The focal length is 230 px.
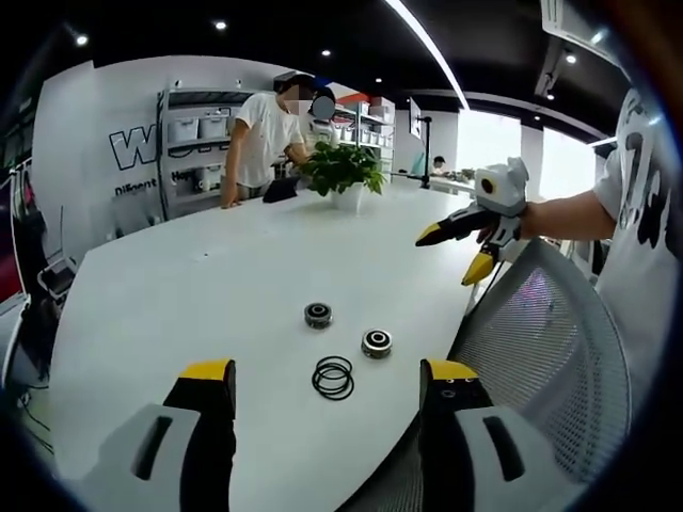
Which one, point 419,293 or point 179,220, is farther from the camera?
point 179,220

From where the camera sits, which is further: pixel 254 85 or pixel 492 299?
pixel 254 85

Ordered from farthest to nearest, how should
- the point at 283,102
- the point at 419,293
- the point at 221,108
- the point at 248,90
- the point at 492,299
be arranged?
the point at 221,108 > the point at 248,90 > the point at 283,102 > the point at 419,293 > the point at 492,299

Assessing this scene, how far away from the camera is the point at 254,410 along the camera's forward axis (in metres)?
0.198

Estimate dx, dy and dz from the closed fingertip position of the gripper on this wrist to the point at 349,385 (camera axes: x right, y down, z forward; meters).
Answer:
(0.011, 0.091, 0.123)

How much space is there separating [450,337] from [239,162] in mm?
1288

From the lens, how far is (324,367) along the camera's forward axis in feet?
0.856

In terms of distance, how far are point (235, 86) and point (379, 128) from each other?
3.204m

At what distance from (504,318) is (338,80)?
14.616ft

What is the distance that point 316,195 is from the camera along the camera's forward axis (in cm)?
125.7

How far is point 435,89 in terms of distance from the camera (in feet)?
11.028

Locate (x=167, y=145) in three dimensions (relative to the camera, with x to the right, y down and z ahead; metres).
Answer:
(-1.451, -0.968, 1.331)

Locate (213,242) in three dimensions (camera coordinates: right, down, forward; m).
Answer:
(-0.382, -0.051, 0.625)

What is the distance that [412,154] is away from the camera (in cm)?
479.8

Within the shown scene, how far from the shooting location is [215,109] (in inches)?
77.29

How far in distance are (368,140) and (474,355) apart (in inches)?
156.16

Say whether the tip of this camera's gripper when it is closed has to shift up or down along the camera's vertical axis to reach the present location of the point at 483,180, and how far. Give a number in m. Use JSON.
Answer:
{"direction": "up", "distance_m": 0.168}

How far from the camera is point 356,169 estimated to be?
850 mm

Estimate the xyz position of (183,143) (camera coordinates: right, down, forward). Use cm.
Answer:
(-138.0, -103.5, 147.4)

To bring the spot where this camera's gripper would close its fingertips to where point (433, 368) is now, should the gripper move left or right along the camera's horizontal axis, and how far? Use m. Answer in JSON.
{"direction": "right", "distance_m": 0.044}

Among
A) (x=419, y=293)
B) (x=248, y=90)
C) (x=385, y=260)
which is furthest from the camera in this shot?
(x=248, y=90)

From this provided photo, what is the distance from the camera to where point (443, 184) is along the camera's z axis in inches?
112.30

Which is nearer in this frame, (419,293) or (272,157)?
(419,293)

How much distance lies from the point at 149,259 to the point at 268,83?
3.044 m

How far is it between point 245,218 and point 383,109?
3.998 m

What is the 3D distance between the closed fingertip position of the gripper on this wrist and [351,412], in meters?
0.141

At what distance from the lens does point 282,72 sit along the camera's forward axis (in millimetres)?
2354
